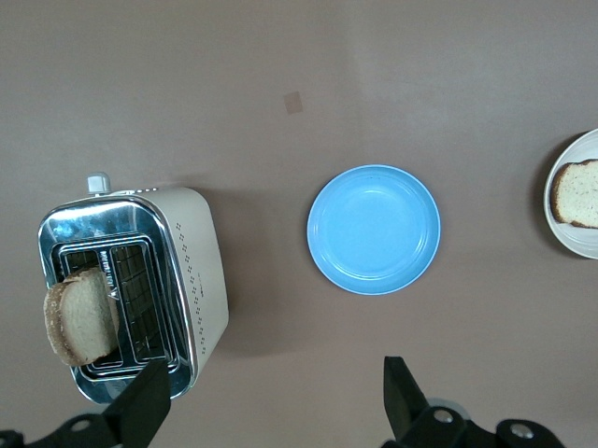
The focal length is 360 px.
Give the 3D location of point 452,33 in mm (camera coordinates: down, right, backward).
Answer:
(-280, 217, -516)

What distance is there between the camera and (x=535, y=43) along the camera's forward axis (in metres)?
0.515

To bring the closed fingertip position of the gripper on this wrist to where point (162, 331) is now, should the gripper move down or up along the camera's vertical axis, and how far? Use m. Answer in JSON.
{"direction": "down", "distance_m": 0.057}

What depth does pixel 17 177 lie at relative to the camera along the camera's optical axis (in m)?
0.567

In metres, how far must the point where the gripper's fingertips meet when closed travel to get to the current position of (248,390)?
0.512

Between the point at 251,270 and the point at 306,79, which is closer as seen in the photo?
the point at 306,79

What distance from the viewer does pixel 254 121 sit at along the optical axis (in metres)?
0.544

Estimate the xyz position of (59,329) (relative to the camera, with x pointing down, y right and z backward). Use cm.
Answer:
(10.4, -24.6, -36.4)

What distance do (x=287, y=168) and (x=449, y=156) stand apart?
24.7cm

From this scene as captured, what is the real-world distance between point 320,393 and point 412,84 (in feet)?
1.704

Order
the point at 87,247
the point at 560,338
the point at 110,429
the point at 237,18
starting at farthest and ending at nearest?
the point at 560,338, the point at 237,18, the point at 87,247, the point at 110,429

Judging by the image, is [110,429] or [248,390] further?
[248,390]

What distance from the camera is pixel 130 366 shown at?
16.56 inches

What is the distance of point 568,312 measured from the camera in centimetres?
58.1

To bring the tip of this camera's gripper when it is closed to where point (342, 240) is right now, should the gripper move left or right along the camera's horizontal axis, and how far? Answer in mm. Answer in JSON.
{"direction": "right", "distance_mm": 73}

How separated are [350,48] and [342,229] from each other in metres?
0.266

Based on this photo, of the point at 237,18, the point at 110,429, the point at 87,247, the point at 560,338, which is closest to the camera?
the point at 110,429

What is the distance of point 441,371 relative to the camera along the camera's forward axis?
60.4cm

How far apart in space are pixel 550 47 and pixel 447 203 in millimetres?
263

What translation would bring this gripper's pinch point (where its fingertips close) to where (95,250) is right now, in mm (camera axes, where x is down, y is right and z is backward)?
(-37, -216, -231)

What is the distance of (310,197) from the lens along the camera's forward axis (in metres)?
0.561

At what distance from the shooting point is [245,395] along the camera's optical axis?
622 millimetres

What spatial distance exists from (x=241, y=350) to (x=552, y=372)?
521 mm

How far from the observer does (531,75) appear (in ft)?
1.714

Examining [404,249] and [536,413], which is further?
[536,413]

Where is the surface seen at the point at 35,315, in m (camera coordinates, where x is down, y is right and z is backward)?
(0.147, -0.448, -0.605)

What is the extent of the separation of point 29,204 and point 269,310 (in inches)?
16.54
